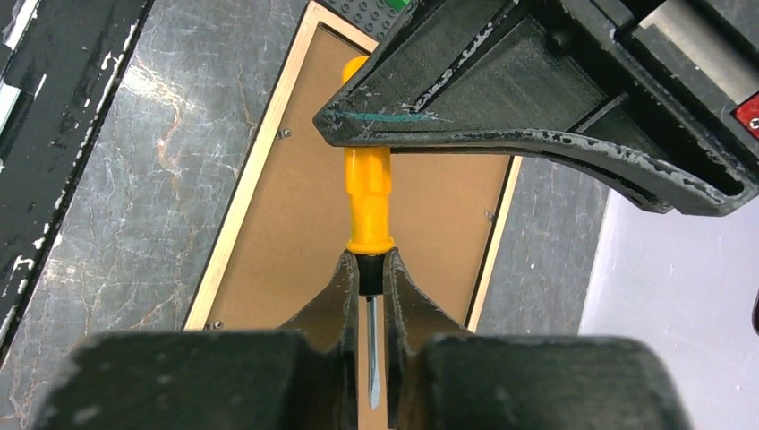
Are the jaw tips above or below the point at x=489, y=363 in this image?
above
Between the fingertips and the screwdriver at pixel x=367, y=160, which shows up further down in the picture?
the fingertips
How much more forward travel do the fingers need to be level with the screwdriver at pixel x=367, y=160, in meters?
0.022
